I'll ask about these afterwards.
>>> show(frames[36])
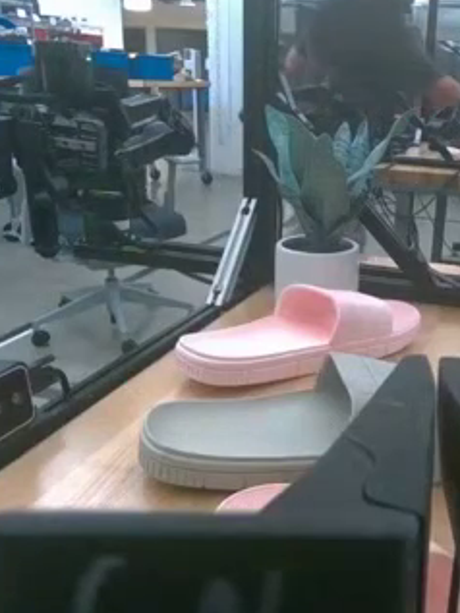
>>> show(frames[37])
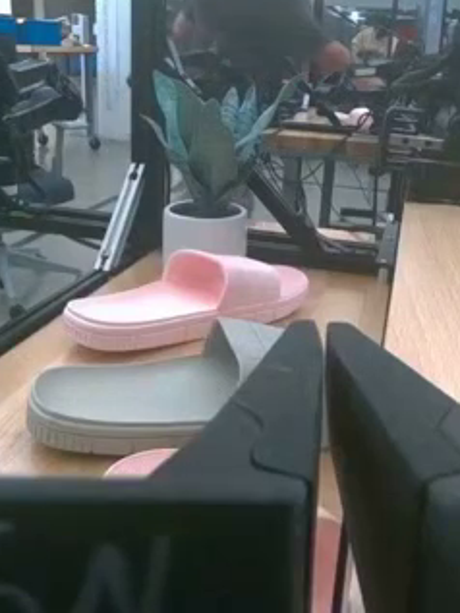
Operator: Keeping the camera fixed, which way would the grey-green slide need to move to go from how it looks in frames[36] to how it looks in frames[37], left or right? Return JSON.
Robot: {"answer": "left"}
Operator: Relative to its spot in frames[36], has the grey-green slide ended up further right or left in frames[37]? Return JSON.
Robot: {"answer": "left"}
